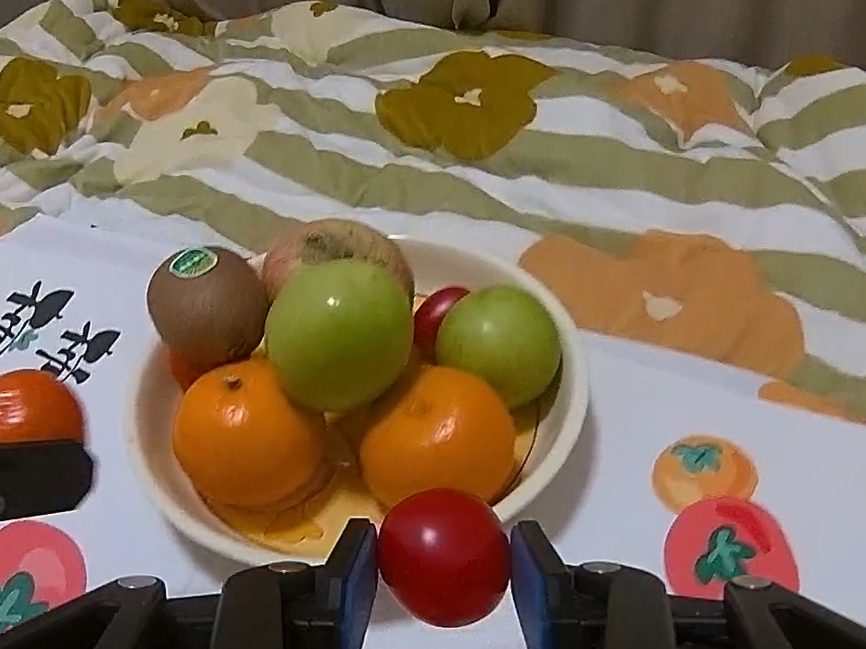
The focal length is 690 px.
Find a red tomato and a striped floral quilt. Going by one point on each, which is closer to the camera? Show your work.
Red tomato: at (445, 556), depth ≈ 13.4 cm
Striped floral quilt: at (520, 110), depth ≈ 85.0 cm
Compare the depths: 13.4 < 85.0
Closer: red tomato
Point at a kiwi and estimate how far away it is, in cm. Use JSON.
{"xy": [207, 304], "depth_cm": 26.5}
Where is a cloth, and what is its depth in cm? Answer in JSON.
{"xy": [844, 471], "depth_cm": 27.8}
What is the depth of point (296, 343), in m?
0.242
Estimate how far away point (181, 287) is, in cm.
26.8
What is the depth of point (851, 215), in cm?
76.9
